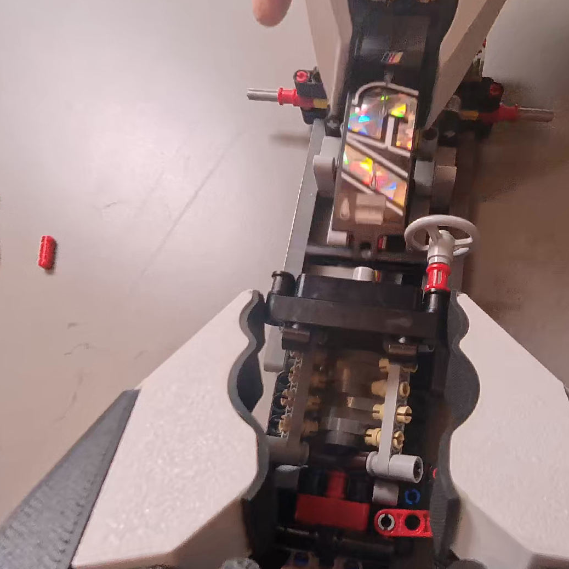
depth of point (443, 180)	17cm.
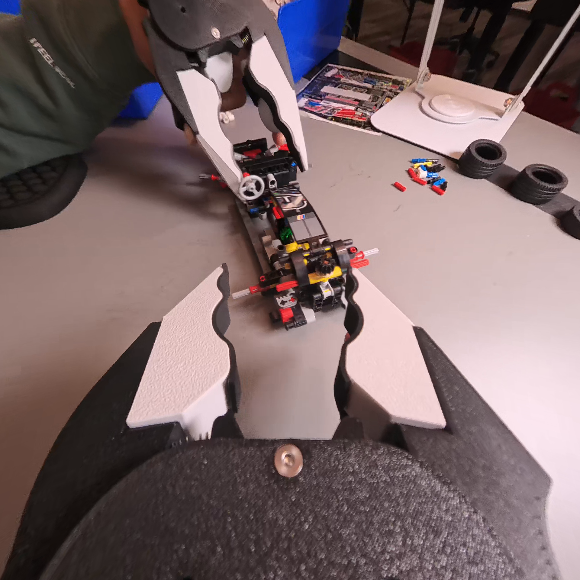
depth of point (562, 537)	14cm.
